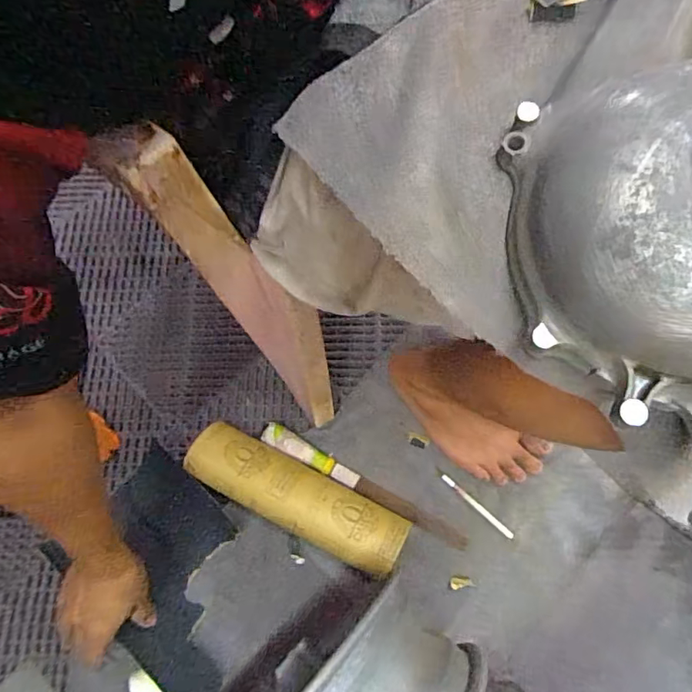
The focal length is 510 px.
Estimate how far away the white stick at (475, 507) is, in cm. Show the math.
Edges: (440, 474), (513, 539)
True span ≈ 12.9 cm
Span in pixels = √((513 − 440)² + (539 − 474)²) = 98 px
Distance from the camera = focal length × true span ÷ span in pixels = 510 × 12.9 ÷ 98 = 67.1 cm
